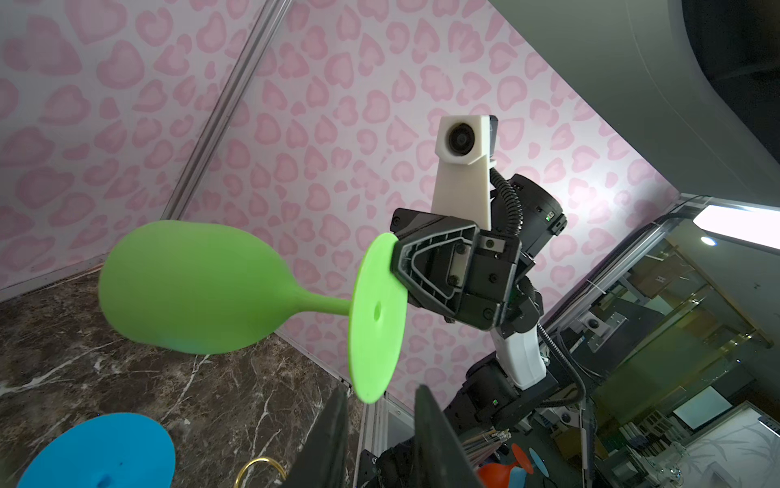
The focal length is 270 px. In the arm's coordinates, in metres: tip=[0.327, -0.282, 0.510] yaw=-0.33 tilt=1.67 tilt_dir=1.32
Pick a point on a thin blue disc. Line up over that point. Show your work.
Thin blue disc: at (115, 451)
Where the gripper would land: below the picture
Gap right in the picture: about -0.078 m
Gap up in the picture: about 0.063 m
Picture right, in the arm's axes = (cos(yaw), sin(yaw)) = (cos(-0.33), sin(-0.33)) = (0.946, -0.324)
Picture up, in the arm's axes = (-sin(yaw), cos(yaw)) = (0.324, 0.946)
Move = gap right * picture right + gap up * picture up = -0.078 * (0.946, -0.324) + 0.063 * (0.324, 0.946) = (-0.053, 0.085) m
New position = tip + move = (0.327, -0.282) + (-0.053, 0.085) = (0.274, -0.197) m
Length of the move = sqrt((-0.053)^2 + 0.085^2) = 0.100 m
Lined up before the move (within 0.02 m)? 0.100 >= 0.02, so no
